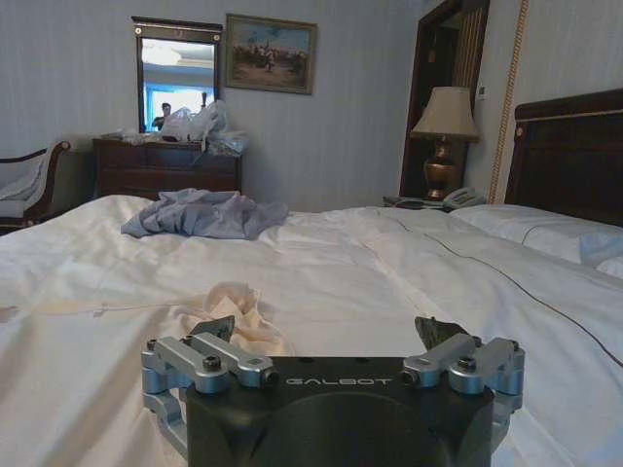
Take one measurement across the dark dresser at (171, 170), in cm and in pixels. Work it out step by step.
Physical size ≈ 113.7 cm
Edges: (97, 168), (240, 172)
Apparent size = √((240 - 97)² + (172 - 168)²) = 143 px
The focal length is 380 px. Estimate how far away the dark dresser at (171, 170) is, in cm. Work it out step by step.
Depth = focal length × physical size / apparent size = 380 × 113.7 / 143 = 302.1 cm
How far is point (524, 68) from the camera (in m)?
2.084
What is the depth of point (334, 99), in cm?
362.5
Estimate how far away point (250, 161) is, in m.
3.656
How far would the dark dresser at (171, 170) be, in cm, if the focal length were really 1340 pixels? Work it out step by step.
Depth = focal length × physical size / apparent size = 1340 × 113.7 / 143 = 1065.4 cm
